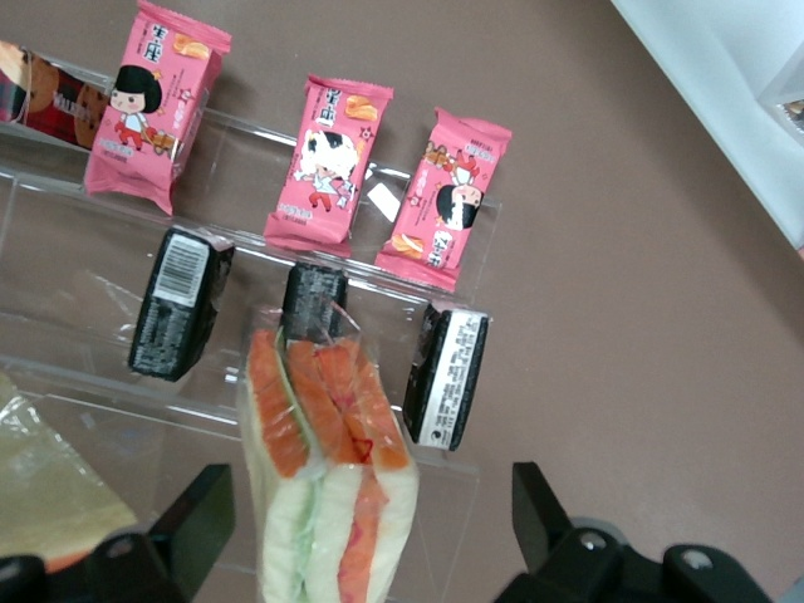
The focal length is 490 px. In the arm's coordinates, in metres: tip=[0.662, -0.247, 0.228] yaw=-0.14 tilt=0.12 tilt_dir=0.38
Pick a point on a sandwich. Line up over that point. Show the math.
Sandwich: at (329, 471)
Going straight down, the gripper lands at: (377, 468)
Error right in the picture ≈ -0.014 m
Error up in the picture ≈ 0.006 m
Picture right, in the arm's axes = (cos(yaw), sin(yaw)) = (cos(-0.14), sin(-0.14)) = (0.990, -0.140)
Picture up, in the arm's axes = (-sin(yaw), cos(yaw)) = (0.140, 0.990)
Move = error right × picture right + error up × picture up = -0.014 × (0.990, -0.140) + 0.006 × (0.140, 0.990) = (-0.013, 0.008) m
Target = tip + move = (0.662, -0.247) + (-0.013, 0.008) = (0.649, -0.239) m
Length of the move = √((-0.013)² + 0.008²) = 0.015 m
Lined up already (within 0.02 m)? 0.015 < 0.02, so yes
